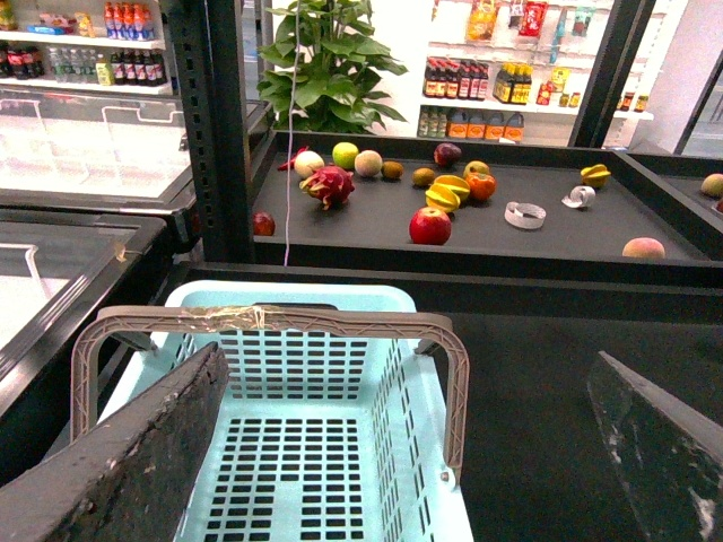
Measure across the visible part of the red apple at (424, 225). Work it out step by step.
Physical size ≈ 9.7 cm
Endpoints: (409, 225), (451, 225)
Size in pixels = 451 − 409 = 42 px
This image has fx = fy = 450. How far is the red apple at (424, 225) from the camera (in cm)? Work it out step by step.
Depth = focal length × physical size / size in pixels = 450 × 9.7 / 42 = 103.9 cm
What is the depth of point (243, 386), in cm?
62.5
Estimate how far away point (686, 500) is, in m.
0.072
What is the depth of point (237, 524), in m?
0.506
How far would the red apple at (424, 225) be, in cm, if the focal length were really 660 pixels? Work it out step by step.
Depth = focal length × physical size / size in pixels = 660 × 9.7 / 42 = 152.4 cm
